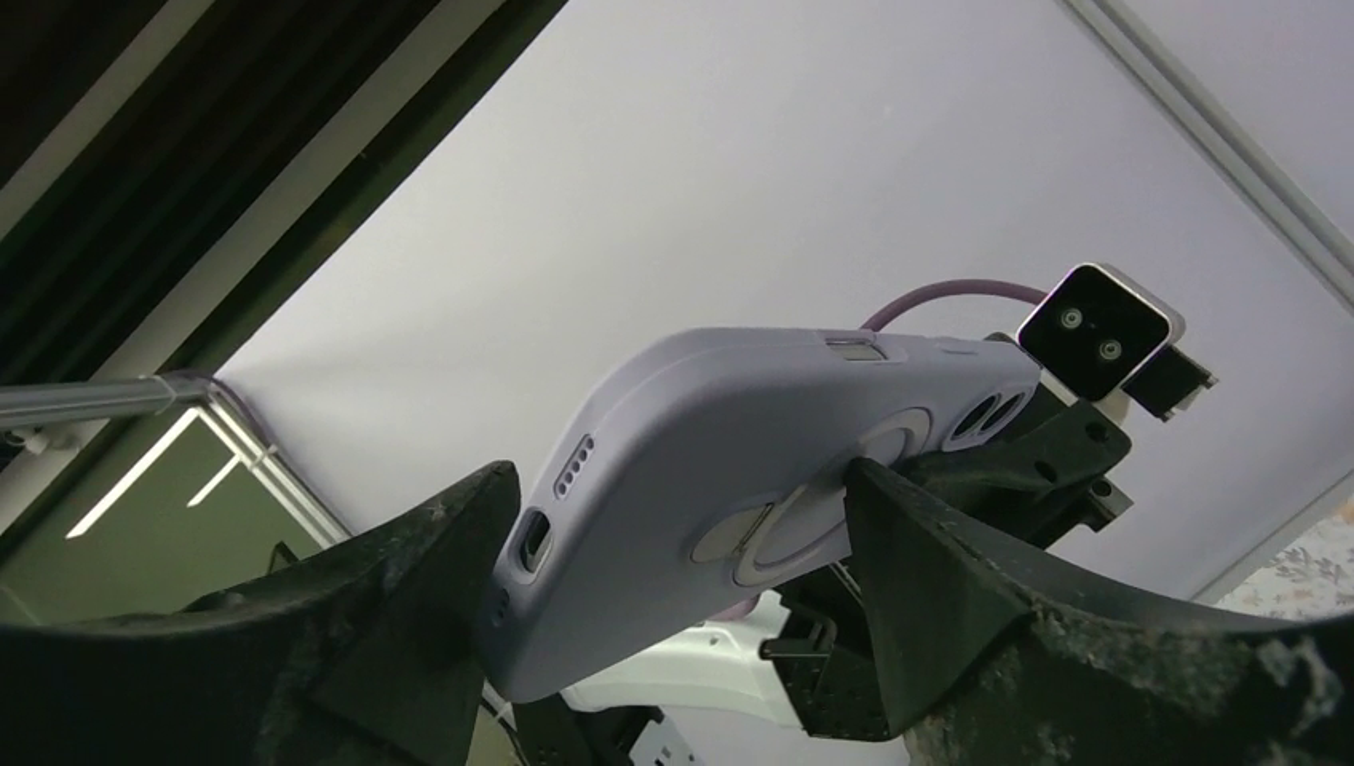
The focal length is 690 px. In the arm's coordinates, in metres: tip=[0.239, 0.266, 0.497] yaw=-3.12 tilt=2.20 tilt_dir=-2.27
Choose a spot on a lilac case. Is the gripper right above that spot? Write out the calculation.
Lilac case: at (684, 501)
Going straight down, the gripper lands at: (758, 561)
Gap right in the picture ≈ 0.000 m
Gap up in the picture ≈ -0.042 m, ignoring height (the point only appears above the landing spot because of the viewpoint)
Picture right, in the arm's axes = (cos(yaw), sin(yaw)) = (cos(-3.12), sin(-3.12)) = (-1.000, -0.022)
Picture up, in the arm's axes = (-sin(yaw), cos(yaw)) = (0.022, -1.000)
Move = gap right × picture right + gap up × picture up = 0.000 × (-1.000, -0.022) + (-0.042) × (0.022, -1.000) = (-0.001, 0.042) m
Goal = tip + move = (0.239, 0.266) + (-0.001, 0.042) = (0.238, 0.308) m
Distance to move = √((-0.001)² + 0.042²) = 0.042 m
Lined up (within 0.02 m)? 0.042 ≥ 0.02, so no
